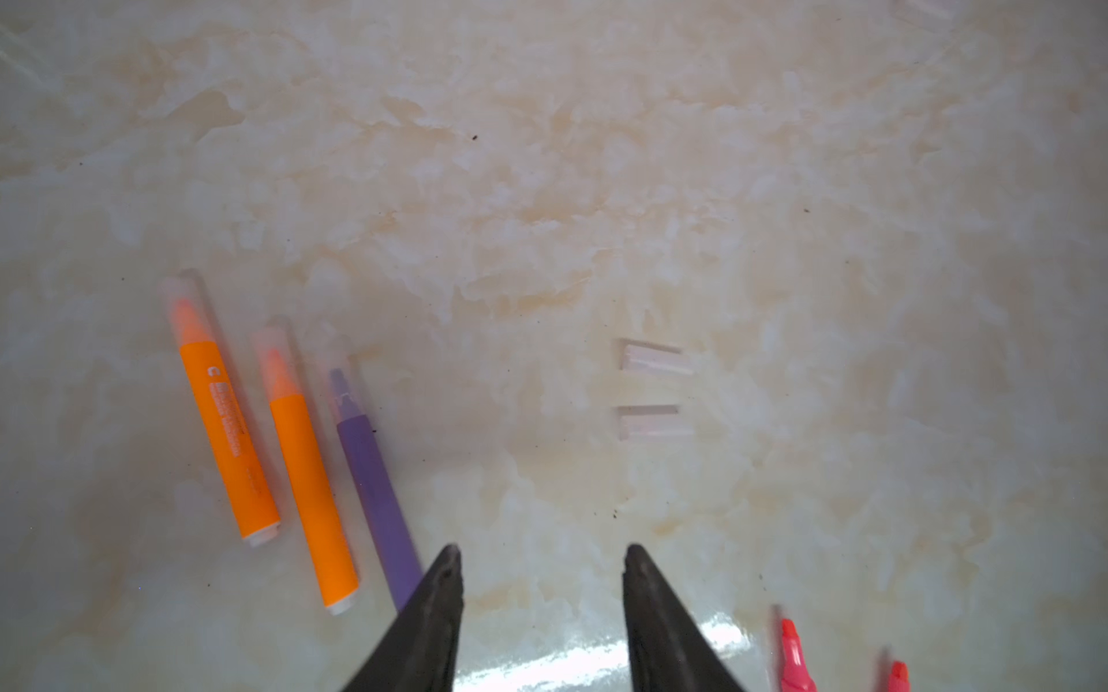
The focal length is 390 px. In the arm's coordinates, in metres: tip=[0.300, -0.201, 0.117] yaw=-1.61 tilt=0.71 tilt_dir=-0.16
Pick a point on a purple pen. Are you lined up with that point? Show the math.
Purple pen: pixel (398, 558)
Going straight down, the gripper lands at: (520, 500)
Gap right in the image ≈ -0.058 m
Gap up in the image ≈ -0.022 m
Image right, in the arm's axes = (cos(yaw), sin(yaw)) = (cos(-1.61), sin(-1.61)) = (-0.039, -0.999)
Image up, in the arm's axes = (-sin(yaw), cos(yaw)) = (0.999, -0.039)
Move = gap right · image right + gap up · image up = -0.058 · (-0.039, -0.999) + (-0.022) · (0.999, -0.039) = (-0.020, 0.059) m
New position = tip + move = (0.300, -0.201) + (-0.020, 0.059) = (0.280, -0.142) m
Length of the move = √((-0.020)² + 0.059²) = 0.062 m
Lined up (within 0.02 m)? 0.062 ≥ 0.02, so no
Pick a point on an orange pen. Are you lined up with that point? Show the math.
Orange pen: pixel (221, 414)
Going straight down, the gripper lands at: (520, 500)
Gap right in the image ≈ -0.146 m
Gap up in the image ≈ 0.040 m
Image right, in the arm's axes = (cos(yaw), sin(yaw)) = (cos(-1.61), sin(-1.61)) = (-0.039, -0.999)
Image up, in the arm's axes = (-sin(yaw), cos(yaw)) = (0.999, -0.039)
Move = gap right · image right + gap up · image up = -0.146 · (-0.039, -0.999) + 0.040 · (0.999, -0.039) = (0.046, 0.144) m
New position = tip + move = (0.300, -0.201) + (0.046, 0.144) = (0.346, -0.057) m
Length of the move = √(0.046² + 0.144²) = 0.151 m
Lined up (within 0.02 m)? 0.151 ≥ 0.02, so no
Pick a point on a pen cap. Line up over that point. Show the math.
Pen cap: pixel (179, 292)
Going straight down, the gripper lands at: (520, 500)
Gap right in the image ≈ -0.184 m
Gap up in the image ≈ 0.102 m
Image right, in the arm's axes = (cos(yaw), sin(yaw)) = (cos(-1.61), sin(-1.61)) = (-0.039, -0.999)
Image up, in the arm's axes = (-sin(yaw), cos(yaw)) = (0.999, -0.039)
Move = gap right · image right + gap up · image up = -0.184 · (-0.039, -0.999) + 0.102 · (0.999, -0.039) = (0.109, 0.180) m
New position = tip + move = (0.300, -0.201) + (0.109, 0.180) = (0.409, -0.021) m
Length of the move = √(0.109² + 0.180²) = 0.210 m
Lined up to begin with (within 0.02 m)? 0.210 ≥ 0.02, so no
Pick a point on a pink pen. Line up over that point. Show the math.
Pink pen: pixel (794, 657)
Going straight down, the gripper lands at: (520, 500)
Gap right in the image ≈ 0.135 m
Gap up in the image ≈ -0.070 m
Image right, in the arm's axes = (cos(yaw), sin(yaw)) = (cos(-1.61), sin(-1.61)) = (-0.039, -0.999)
Image up, in the arm's axes = (-sin(yaw), cos(yaw)) = (0.999, -0.039)
Move = gap right · image right + gap up · image up = 0.135 · (-0.039, -0.999) + (-0.070) · (0.999, -0.039) = (-0.075, -0.132) m
New position = tip + move = (0.300, -0.201) + (-0.075, -0.132) = (0.225, -0.333) m
Length of the move = √((-0.075)² + (-0.132)²) = 0.152 m
Lined up to begin with (within 0.02 m)? 0.152 ≥ 0.02, so no
